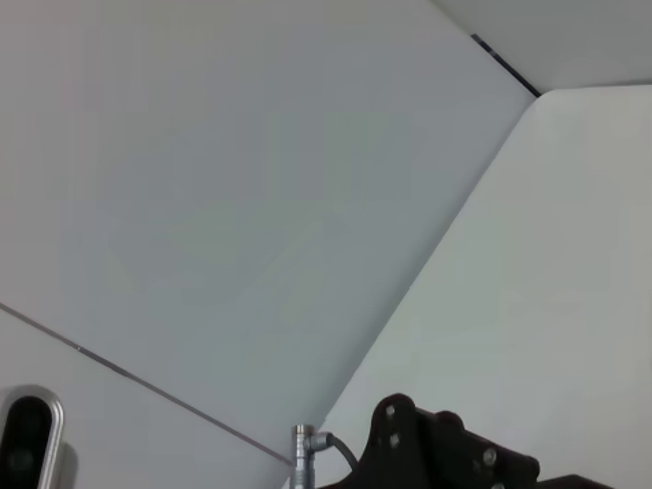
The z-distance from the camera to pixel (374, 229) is 72.9 cm.
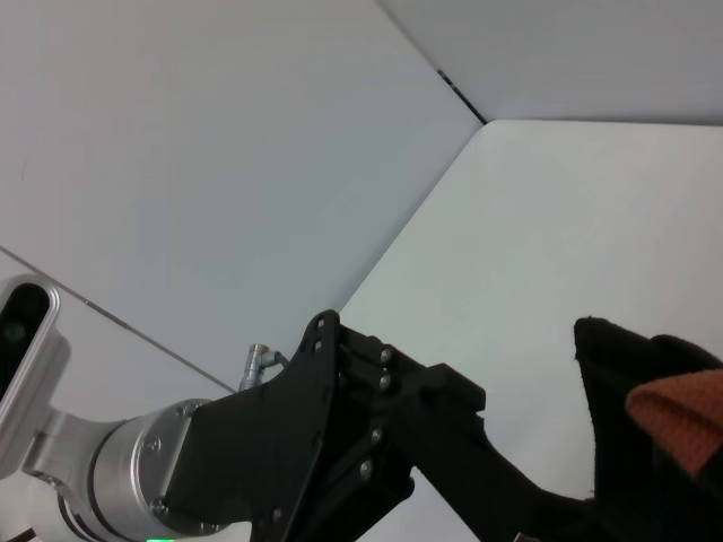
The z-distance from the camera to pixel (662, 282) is 45.1 cm.
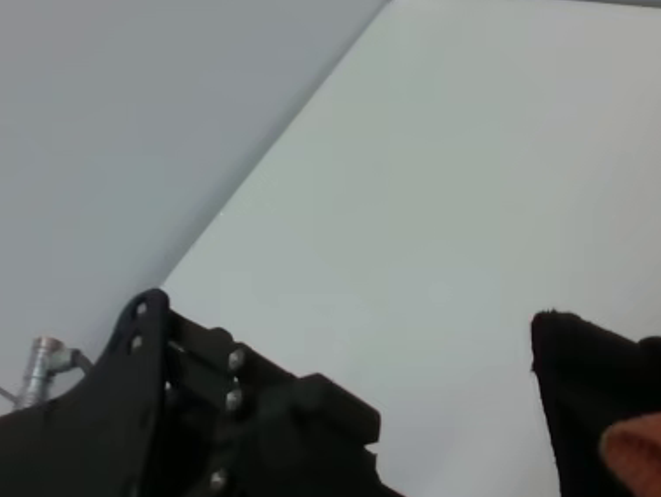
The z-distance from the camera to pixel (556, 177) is 54.6 cm.
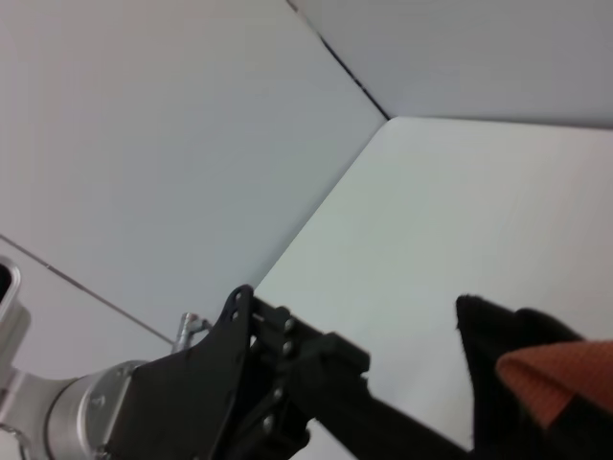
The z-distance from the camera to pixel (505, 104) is 56.6 cm.
